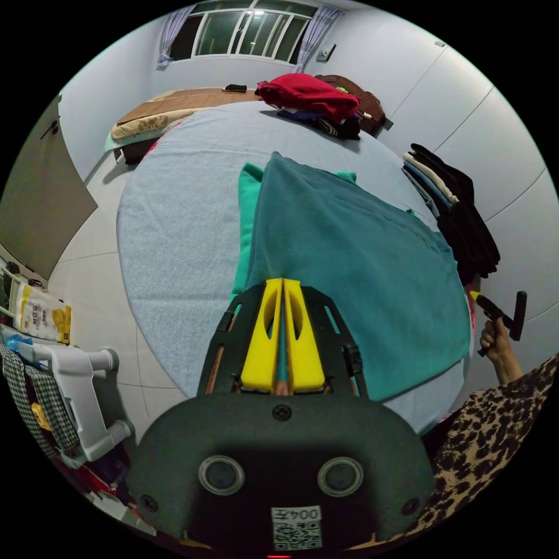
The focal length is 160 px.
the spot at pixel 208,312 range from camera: 142 mm
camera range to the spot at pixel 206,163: 200 mm
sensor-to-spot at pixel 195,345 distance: 129 mm
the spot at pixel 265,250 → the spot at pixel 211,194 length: 114 mm
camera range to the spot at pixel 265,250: 162 mm
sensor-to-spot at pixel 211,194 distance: 183 mm
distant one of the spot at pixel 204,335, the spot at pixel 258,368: The spot at pixel 204,335
